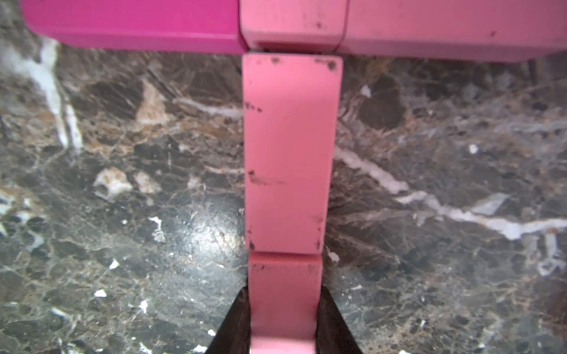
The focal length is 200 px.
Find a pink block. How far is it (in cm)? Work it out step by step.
Pixel: (290, 85)
Endpoints: (286, 252), (292, 55)
Apparent span = sqrt((292 - 286)^2 + (252 - 55)^2) = 197 px
Physical span: about 6.0 cm
Depth = focal length * physical span / apparent span = 200 * 6.0 / 197 = 6.1 cm
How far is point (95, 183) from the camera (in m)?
0.085
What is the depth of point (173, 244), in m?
0.092
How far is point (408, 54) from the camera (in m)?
0.063
